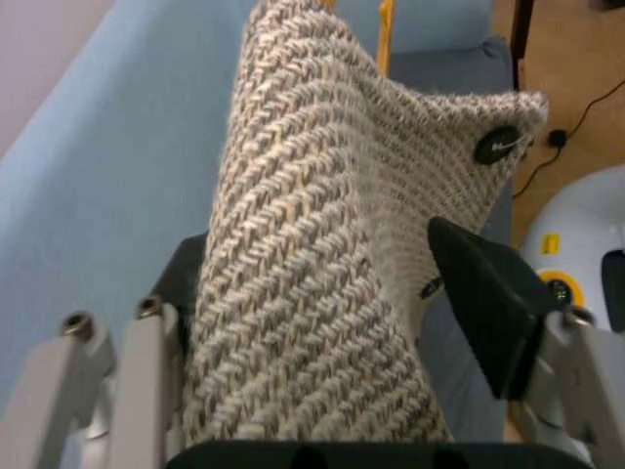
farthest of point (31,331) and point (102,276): Point (102,276)
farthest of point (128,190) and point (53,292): Point (128,190)
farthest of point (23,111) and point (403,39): Point (403,39)
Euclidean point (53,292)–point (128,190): 6.9 in
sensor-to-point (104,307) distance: 21.9 in
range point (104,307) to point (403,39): 28.6 in
